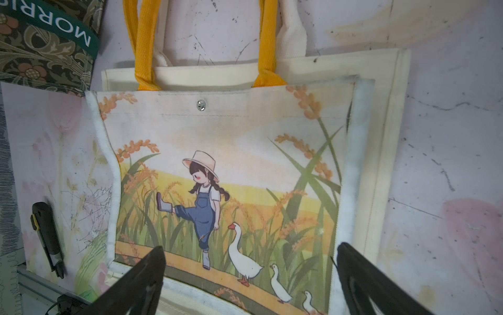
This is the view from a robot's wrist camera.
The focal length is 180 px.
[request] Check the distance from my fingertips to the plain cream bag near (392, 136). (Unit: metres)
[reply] 0.148
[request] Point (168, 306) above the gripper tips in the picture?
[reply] no
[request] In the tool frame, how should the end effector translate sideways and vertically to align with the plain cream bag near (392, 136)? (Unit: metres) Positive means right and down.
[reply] (0.121, -0.033)
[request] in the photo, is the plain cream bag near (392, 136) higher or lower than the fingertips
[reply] higher
